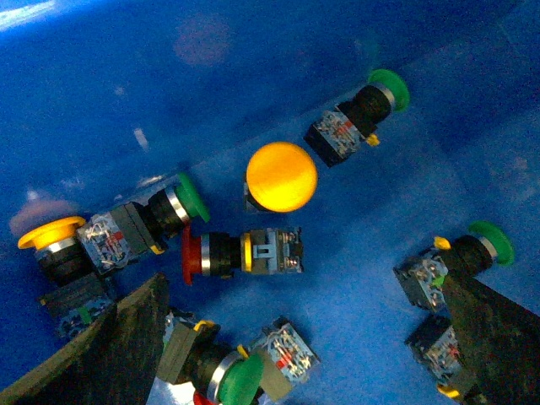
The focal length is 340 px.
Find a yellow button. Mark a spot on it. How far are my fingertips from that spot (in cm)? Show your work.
Where the fingertips would meet: pixel (298, 278), depth ≈ 10.2 cm
Yellow button: pixel (282, 170), depth ≈ 18.1 cm
Ahead = object depth - fingertip depth = 18.1 - 10.2 = 7.9 cm
Right of the fingertips ≈ -0.2 cm
Down from the fingertips ≈ -4.1 cm
Distance = √(ahead² + right² + down²) = √(7.9² + (-0.2)² + (-4.1)²) = 8.9 cm
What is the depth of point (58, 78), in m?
0.095
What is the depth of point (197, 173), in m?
0.246
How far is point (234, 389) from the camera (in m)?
0.182
